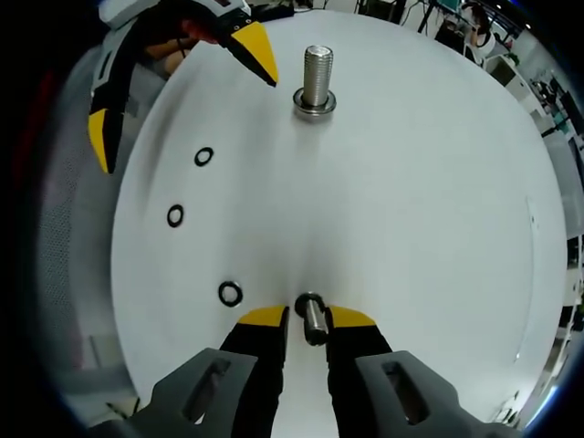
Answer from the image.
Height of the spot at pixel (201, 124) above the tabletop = 0.0 inches.
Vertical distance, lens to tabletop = 5.2 inches.
